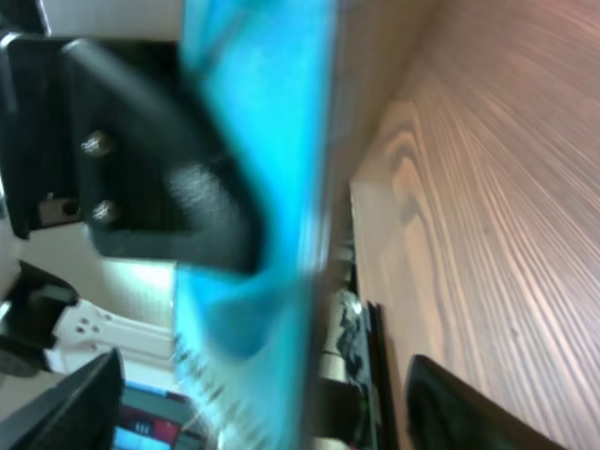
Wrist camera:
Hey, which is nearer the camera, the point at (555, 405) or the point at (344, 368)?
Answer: point at (555, 405)
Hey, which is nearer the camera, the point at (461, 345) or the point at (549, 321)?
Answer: point at (549, 321)
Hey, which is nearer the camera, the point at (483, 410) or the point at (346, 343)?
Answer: point at (483, 410)
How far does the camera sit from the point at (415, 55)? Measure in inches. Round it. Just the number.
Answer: 28
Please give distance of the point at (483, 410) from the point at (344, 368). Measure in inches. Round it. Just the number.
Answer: 19
